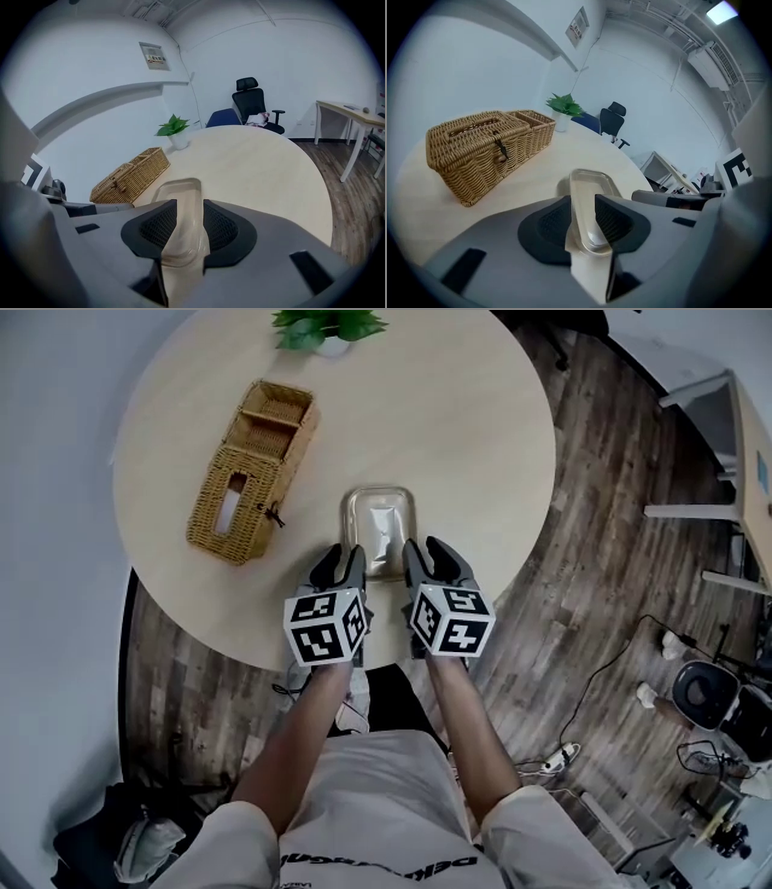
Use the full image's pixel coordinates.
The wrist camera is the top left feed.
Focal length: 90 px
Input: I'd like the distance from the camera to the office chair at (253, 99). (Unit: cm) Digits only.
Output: 110.5
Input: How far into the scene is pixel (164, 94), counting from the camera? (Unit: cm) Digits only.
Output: 116.7
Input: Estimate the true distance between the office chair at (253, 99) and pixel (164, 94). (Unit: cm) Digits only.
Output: 131.5
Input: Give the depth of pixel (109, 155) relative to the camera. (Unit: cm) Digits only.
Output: 72.5
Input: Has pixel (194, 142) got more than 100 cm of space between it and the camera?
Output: No.
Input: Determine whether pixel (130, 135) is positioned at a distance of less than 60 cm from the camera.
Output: No.
